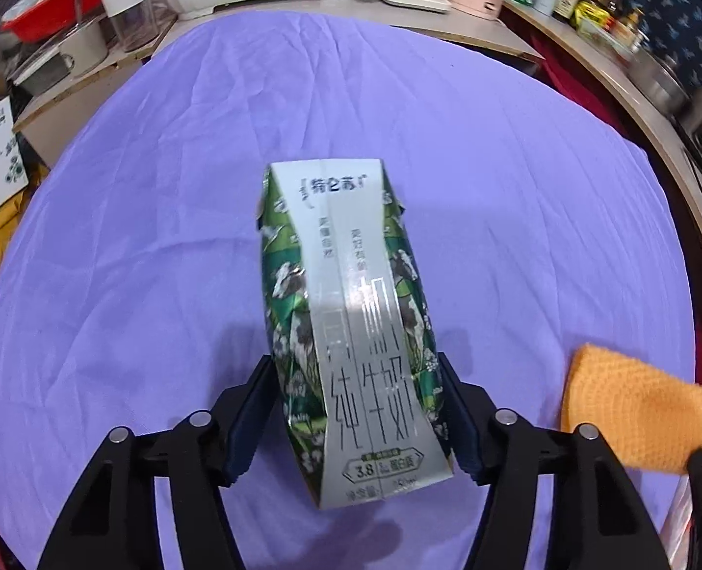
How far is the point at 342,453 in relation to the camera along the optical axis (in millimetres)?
80

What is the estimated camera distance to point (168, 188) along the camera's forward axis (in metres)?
0.148

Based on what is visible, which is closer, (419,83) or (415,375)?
(415,375)

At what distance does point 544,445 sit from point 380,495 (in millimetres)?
51

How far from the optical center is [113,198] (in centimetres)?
14.4

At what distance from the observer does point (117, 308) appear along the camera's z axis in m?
0.121

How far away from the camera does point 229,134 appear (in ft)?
0.547

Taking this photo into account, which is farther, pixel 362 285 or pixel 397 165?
pixel 397 165

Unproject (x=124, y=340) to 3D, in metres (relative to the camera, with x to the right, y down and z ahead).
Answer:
(-0.112, 0.028, 0.117)

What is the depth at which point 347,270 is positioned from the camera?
0.096 m

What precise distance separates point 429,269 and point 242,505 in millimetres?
144

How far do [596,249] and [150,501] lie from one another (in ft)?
0.919

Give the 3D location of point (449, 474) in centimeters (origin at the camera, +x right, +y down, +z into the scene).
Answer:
(3.2, 6.2, 8.1)

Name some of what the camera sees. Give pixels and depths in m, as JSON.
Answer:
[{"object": "purple tablecloth", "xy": [153, 255], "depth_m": 0.133}]

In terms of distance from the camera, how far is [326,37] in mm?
227

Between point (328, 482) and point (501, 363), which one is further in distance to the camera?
point (501, 363)

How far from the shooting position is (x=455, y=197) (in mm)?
167
